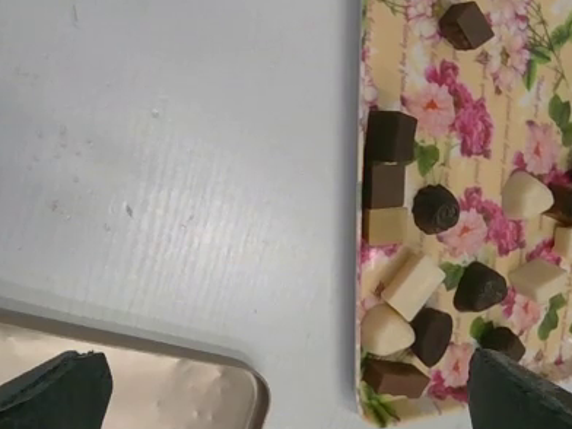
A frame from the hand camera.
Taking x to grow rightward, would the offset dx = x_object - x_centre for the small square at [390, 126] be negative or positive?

positive

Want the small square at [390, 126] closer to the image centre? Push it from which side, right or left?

right

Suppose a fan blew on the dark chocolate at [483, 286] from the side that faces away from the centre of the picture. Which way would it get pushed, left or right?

left

